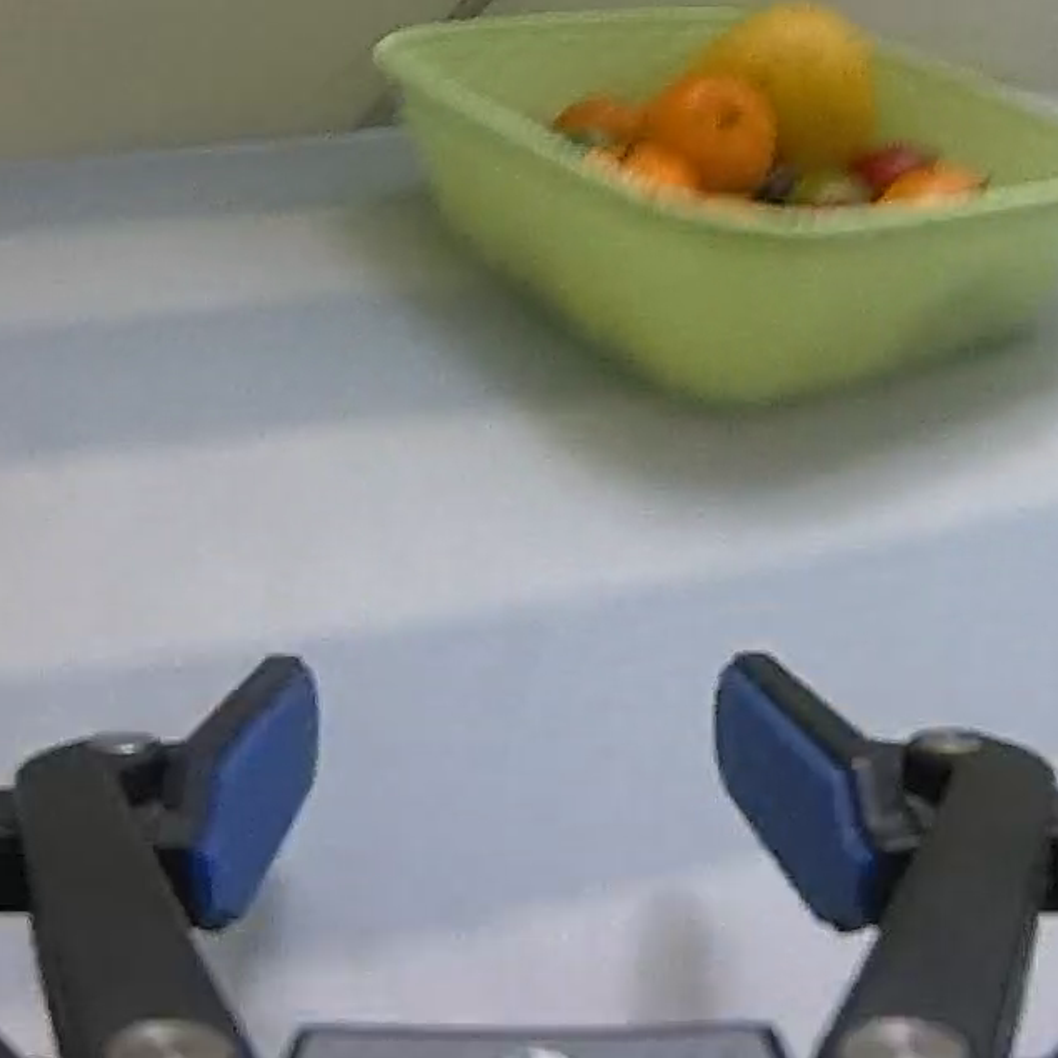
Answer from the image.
**Question:** In the actual world, the small orange at pixel (713, 119) is how far from the big yellow-orange fruit at pixel (805, 59)? Measure in cm. Just the number.
**Answer:** 4.8

**Question:** Does the small orange at pixel (713, 119) fit in 8 cm of space side to side?
**Answer:** Yes

